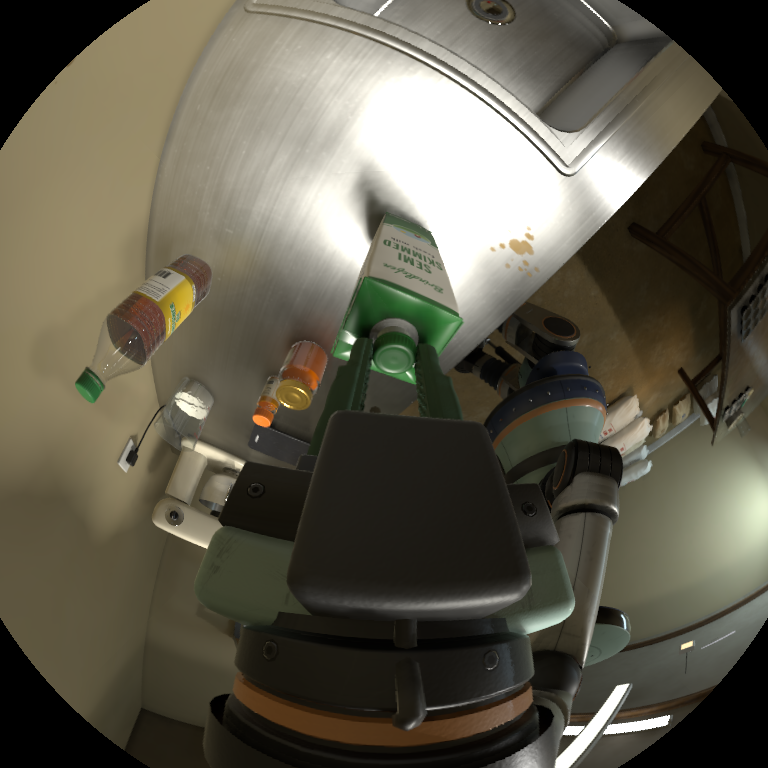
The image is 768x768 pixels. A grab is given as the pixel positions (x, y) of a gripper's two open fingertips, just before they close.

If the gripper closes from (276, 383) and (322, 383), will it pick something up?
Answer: Yes

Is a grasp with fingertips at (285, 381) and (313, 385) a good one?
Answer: No

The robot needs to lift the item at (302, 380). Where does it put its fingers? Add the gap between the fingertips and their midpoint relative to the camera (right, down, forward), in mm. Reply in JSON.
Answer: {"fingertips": [[275, 381], [324, 385]], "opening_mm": 88, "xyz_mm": [-139, -1, 429]}

